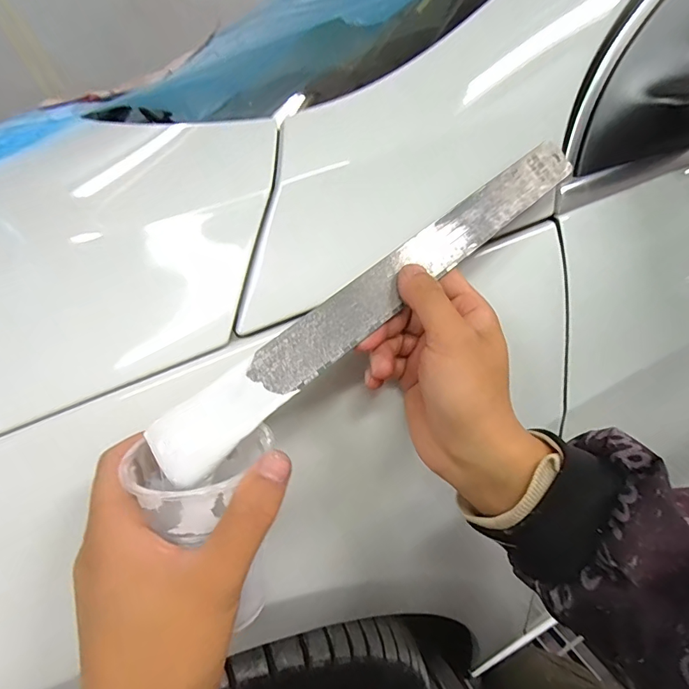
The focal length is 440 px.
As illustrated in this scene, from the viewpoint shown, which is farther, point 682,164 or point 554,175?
point 682,164

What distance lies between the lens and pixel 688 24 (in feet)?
1.29

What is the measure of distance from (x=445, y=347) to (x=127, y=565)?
18.0 cm

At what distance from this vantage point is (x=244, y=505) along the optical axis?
190mm

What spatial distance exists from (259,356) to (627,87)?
389mm

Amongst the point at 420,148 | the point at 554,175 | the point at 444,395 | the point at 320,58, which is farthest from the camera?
the point at 320,58

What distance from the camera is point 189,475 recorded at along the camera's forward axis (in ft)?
0.71

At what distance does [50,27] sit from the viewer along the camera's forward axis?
6.979 feet

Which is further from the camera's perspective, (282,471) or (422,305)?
(422,305)

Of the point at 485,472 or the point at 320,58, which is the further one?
the point at 320,58

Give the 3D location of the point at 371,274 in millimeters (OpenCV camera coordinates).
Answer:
(17, -43, 273)

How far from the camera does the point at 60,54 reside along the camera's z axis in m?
2.19

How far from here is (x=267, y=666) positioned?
37.1 cm

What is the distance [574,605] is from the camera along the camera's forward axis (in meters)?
0.24

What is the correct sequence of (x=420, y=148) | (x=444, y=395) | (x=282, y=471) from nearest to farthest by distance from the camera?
(x=282, y=471), (x=444, y=395), (x=420, y=148)

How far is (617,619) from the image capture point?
0.746ft

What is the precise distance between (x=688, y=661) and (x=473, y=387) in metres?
0.18

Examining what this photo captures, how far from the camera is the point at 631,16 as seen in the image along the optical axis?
0.36 meters

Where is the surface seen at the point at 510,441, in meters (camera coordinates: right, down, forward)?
(0.092, 0.054, 0.247)

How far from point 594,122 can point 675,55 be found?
11.7 centimetres

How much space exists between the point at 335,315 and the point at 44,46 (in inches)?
108.40

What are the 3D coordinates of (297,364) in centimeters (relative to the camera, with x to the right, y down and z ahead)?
(-2.6, 1.1, 24.9)
